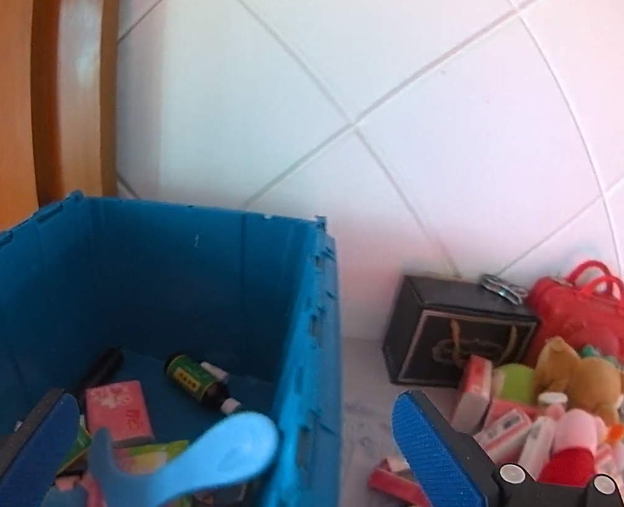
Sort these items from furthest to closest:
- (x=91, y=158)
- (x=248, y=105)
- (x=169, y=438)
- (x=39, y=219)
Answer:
(x=248, y=105), (x=91, y=158), (x=169, y=438), (x=39, y=219)

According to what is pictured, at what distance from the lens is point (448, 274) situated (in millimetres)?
737

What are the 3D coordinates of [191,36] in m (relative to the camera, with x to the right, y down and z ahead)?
(-0.189, -0.382, 0.562)

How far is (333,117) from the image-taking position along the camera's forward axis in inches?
24.60

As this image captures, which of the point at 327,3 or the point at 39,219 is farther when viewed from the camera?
the point at 327,3

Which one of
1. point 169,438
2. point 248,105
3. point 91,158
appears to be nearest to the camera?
point 169,438

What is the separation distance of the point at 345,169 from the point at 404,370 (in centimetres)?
37.2

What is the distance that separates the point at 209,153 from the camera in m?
0.648

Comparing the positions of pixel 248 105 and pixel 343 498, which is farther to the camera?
pixel 248 105

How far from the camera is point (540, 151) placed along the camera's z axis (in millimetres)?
635

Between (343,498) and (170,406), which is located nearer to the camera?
(343,498)

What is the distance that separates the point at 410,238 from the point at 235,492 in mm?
532

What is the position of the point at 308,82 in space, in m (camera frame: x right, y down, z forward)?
(0.004, -0.288, 0.601)

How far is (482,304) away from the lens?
64.6 centimetres

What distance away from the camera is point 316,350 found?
0.858 ft

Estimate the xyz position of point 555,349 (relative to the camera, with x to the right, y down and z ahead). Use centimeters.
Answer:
(41.1, 14.3, 52.4)

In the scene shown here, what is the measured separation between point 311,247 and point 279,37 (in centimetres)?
37.8

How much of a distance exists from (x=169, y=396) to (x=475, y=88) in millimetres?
738

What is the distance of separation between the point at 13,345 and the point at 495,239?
82.7 cm

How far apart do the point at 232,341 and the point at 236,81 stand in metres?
0.438

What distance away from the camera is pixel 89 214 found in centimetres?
52.4

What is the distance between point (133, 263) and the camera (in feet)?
1.816

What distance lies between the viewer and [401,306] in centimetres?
70.6
